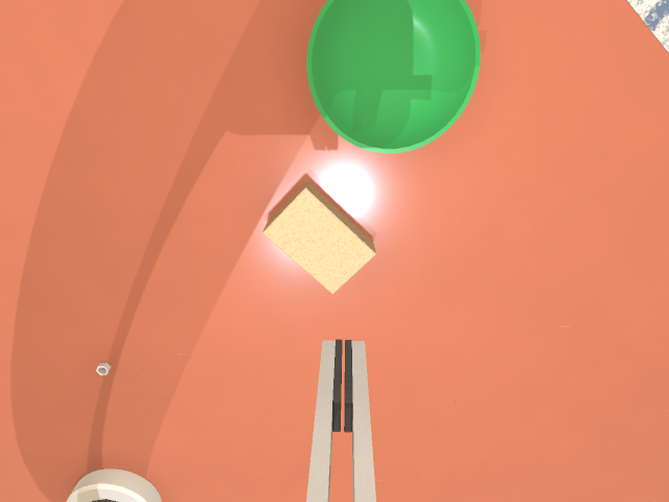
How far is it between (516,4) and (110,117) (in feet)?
0.95

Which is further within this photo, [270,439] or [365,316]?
[270,439]

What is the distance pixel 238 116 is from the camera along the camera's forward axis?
0.30 m

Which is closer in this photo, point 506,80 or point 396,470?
point 506,80

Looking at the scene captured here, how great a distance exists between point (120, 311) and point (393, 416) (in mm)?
265

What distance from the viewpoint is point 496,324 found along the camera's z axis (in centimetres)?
36.0

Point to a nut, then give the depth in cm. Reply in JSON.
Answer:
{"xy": [101, 370], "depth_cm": 37.3}

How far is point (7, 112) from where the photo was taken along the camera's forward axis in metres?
0.29

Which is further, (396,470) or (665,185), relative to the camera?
(396,470)

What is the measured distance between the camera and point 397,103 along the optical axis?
0.952ft

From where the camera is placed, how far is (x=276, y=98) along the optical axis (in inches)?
11.51

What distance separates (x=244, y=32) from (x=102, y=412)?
357mm

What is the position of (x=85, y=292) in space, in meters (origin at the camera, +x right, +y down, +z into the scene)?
(-0.208, 0.035, 0.346)

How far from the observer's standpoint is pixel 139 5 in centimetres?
27.1

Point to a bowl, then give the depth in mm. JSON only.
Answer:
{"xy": [393, 69], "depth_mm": 282}

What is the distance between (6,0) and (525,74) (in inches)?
13.74

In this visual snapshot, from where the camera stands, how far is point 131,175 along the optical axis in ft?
1.02

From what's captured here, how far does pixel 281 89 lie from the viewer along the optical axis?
0.952 feet

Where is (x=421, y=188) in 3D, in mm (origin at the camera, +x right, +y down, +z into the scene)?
(67, -47, 316)

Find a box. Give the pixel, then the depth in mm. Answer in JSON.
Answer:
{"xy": [320, 237], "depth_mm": 303}
